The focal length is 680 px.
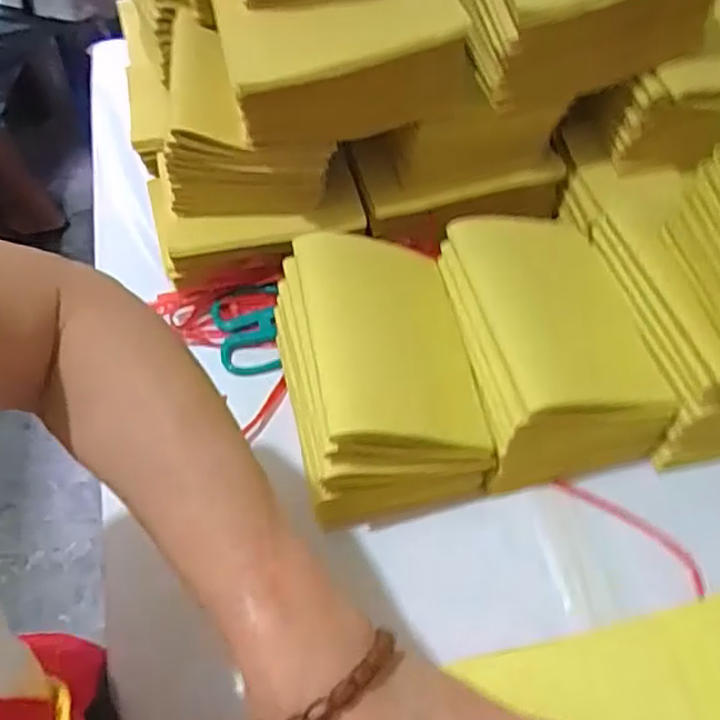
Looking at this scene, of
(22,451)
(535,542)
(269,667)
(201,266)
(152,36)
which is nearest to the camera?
(269,667)

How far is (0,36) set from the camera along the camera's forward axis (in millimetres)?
1470

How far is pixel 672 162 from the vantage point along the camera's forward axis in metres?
0.537

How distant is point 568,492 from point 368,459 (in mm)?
160

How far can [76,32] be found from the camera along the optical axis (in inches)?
58.51

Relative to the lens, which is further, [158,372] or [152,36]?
[152,36]

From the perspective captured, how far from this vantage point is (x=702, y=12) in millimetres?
473

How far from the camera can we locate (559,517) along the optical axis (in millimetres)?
467

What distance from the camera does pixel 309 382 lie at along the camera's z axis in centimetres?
42.1

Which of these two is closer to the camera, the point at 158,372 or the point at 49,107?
the point at 158,372

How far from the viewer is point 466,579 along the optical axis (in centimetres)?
46.5

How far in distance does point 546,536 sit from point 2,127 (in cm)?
178.9

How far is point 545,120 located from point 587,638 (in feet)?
1.315

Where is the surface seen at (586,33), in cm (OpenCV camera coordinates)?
(15.6, -22.5, 46.5)

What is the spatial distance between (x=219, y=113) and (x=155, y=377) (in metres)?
0.420

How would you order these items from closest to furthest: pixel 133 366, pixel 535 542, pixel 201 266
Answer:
pixel 133 366 → pixel 535 542 → pixel 201 266

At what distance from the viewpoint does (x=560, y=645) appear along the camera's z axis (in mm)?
273

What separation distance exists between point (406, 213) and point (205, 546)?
1.193 ft

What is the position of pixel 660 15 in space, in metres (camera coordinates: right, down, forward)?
(0.206, -0.237, 0.463)

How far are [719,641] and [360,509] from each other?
0.795 ft

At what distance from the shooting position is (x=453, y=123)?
0.514 m

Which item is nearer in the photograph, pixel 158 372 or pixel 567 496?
pixel 158 372

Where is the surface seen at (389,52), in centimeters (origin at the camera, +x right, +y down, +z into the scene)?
(1.9, -20.2, 44.3)
